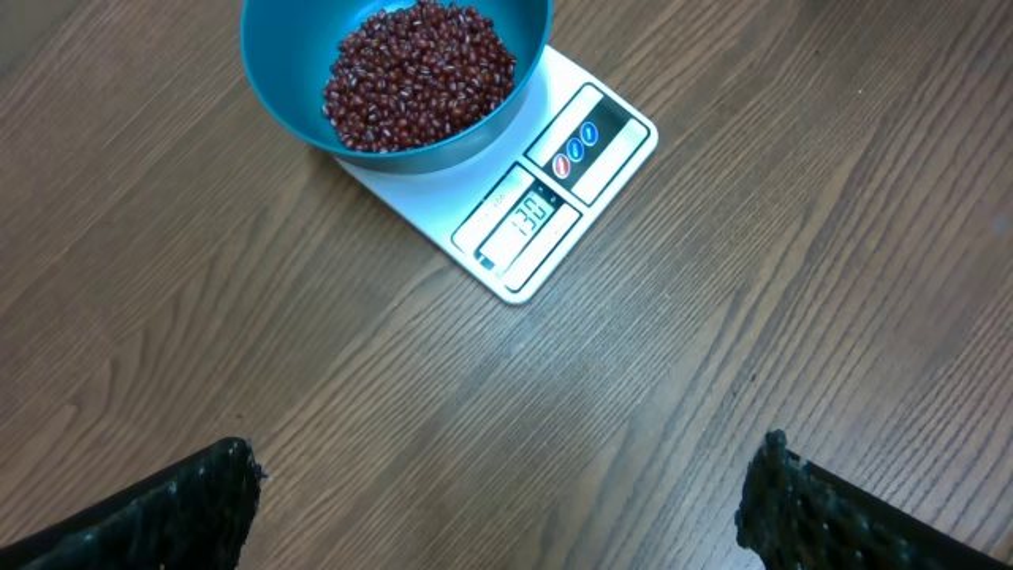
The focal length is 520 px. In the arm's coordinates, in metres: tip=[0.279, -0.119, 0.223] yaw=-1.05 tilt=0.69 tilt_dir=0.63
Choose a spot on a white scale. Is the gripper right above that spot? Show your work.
White scale: pixel (504, 208)
Going straight down, the gripper lands at: (539, 424)
Error right in the image ≈ -0.021 m
Error up in the image ≈ 0.133 m
Image right, in the arm's axes = (cos(yaw), sin(yaw)) = (cos(-1.05), sin(-1.05)) = (0.498, -0.867)
Image up, in the arm's axes = (-sin(yaw), cos(yaw)) = (0.867, 0.498)
Move = error right × image right + error up × image up = -0.021 × (0.498, -0.867) + 0.133 × (0.867, 0.498) = (0.105, 0.084) m
Goal = tip + move = (0.279, -0.119) + (0.105, 0.084) = (0.384, -0.035) m
Distance to move = √(0.105² + 0.084²) = 0.134 m
Lined up (within 0.02 m)? 0.134 ≥ 0.02, so no
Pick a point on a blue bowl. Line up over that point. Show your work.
Blue bowl: pixel (293, 30)
Going straight down, the gripper lands at: (539, 424)
Error right in the image ≈ -0.143 m
Error up in the image ≈ 0.226 m
Image right, in the arm's axes = (cos(yaw), sin(yaw)) = (cos(-1.05), sin(-1.05)) = (0.498, -0.867)
Image up, in the arm's axes = (-sin(yaw), cos(yaw)) = (0.867, 0.498)
Move = error right × image right + error up × image up = -0.143 × (0.498, -0.867) + 0.226 × (0.867, 0.498) = (0.125, 0.237) m
Goal = tip + move = (0.279, -0.119) + (0.125, 0.237) = (0.404, 0.118) m
Distance to move = √(0.125² + 0.237²) = 0.268 m
Lined up before the move (within 0.02 m)? 0.268 ≥ 0.02, so no
